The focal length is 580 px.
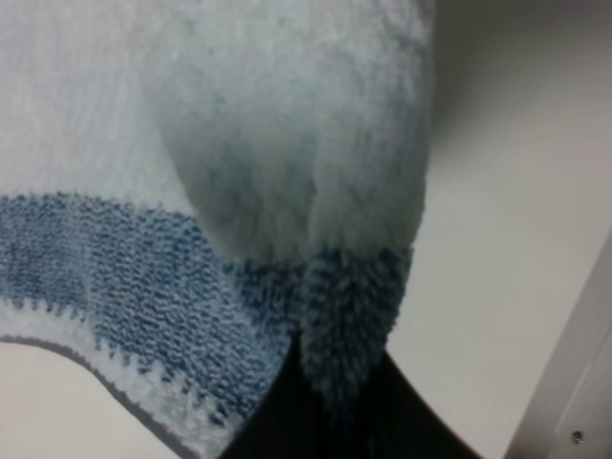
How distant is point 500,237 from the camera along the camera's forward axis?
0.791 feet

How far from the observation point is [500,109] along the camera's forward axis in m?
0.226

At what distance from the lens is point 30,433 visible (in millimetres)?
288

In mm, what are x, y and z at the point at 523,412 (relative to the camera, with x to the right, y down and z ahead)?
(97, 83, 263)

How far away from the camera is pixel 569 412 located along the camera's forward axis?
0.857 feet

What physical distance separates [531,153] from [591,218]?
37 millimetres

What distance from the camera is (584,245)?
238 millimetres

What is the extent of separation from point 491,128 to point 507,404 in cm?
12.4

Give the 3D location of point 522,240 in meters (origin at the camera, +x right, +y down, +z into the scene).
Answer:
(0.089, 0.005, 0.240)

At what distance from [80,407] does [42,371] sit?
0.082ft

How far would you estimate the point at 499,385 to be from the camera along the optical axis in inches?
10.27

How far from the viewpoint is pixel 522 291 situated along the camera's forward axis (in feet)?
0.810

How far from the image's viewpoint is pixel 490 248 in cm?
24.3

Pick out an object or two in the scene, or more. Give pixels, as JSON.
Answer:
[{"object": "towel", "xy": [288, 143]}, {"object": "grey hem", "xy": [114, 391]}]

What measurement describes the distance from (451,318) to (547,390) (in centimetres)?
5.4
